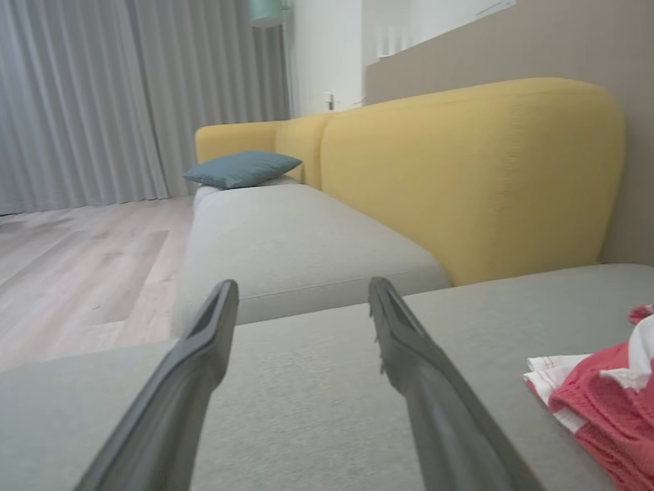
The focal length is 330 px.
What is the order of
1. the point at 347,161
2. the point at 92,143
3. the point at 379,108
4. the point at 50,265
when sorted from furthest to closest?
the point at 92,143 > the point at 50,265 > the point at 347,161 > the point at 379,108

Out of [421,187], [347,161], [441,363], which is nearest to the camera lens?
[441,363]

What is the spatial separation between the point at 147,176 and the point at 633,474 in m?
3.819

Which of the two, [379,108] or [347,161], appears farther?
[347,161]

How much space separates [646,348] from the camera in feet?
0.844

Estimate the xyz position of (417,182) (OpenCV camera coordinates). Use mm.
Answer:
(222, -155, 846)

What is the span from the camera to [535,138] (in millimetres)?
602

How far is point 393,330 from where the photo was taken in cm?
8.4

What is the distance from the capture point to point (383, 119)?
103.6 centimetres

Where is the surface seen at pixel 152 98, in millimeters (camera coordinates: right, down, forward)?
(-1701, -1442, 3160)

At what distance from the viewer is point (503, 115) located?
0.621 m

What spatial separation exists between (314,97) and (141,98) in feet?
5.830

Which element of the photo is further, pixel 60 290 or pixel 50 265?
pixel 50 265

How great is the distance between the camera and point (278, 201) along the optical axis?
1185mm

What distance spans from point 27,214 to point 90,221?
42.83 inches

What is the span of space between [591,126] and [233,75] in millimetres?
3410

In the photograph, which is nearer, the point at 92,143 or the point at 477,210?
the point at 477,210

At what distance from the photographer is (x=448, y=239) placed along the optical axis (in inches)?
29.55

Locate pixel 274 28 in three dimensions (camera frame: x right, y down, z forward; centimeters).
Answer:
(-52.1, -216.5, 333.3)

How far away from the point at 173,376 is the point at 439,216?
2.516 feet

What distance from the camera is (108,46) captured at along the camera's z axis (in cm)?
290.5

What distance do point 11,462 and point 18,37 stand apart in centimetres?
399.7

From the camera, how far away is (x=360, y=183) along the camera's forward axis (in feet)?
3.910
